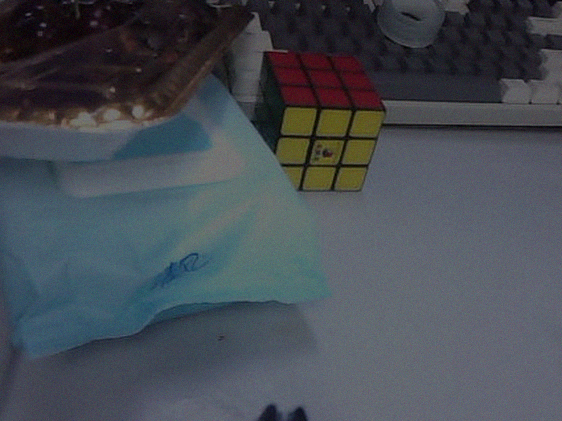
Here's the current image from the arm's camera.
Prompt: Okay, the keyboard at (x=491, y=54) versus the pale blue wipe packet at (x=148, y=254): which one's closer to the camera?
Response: the pale blue wipe packet

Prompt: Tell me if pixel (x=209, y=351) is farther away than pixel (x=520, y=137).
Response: no

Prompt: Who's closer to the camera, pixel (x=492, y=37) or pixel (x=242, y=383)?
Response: pixel (x=242, y=383)

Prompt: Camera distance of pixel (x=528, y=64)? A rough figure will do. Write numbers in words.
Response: forty-three centimetres

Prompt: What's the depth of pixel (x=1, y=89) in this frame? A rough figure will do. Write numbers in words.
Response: nineteen centimetres

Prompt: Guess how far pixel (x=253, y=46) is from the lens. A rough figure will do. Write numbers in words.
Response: thirty-eight centimetres

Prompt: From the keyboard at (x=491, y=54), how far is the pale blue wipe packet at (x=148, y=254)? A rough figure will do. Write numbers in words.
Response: thirty-two centimetres

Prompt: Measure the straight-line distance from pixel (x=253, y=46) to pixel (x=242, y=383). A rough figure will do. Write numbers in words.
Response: twenty-two centimetres

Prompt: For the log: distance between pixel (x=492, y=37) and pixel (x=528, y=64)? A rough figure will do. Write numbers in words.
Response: four centimetres

